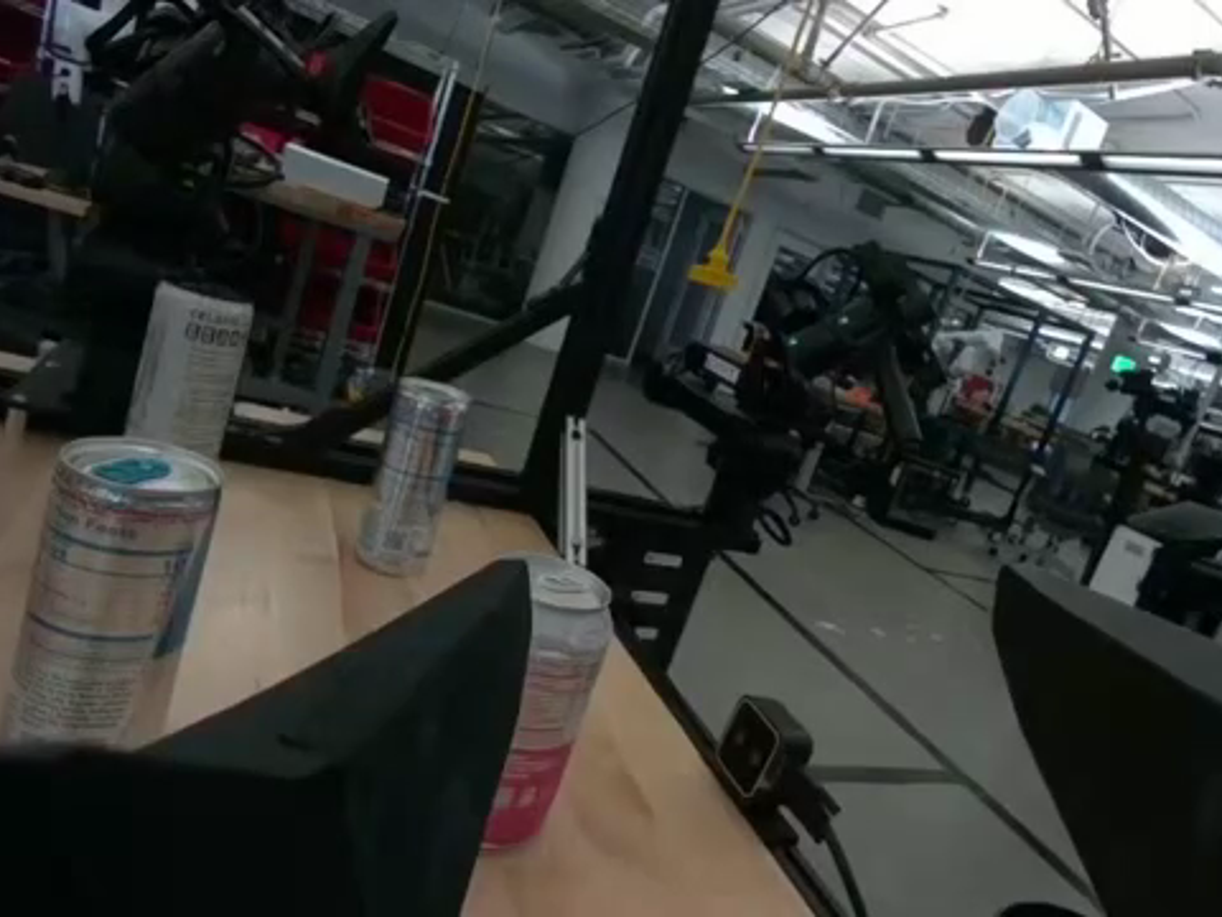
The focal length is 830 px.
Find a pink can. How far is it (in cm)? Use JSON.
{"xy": [546, 706], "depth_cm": 35.0}
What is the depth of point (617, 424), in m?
4.904
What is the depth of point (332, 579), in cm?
56.1
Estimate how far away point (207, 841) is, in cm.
4.6
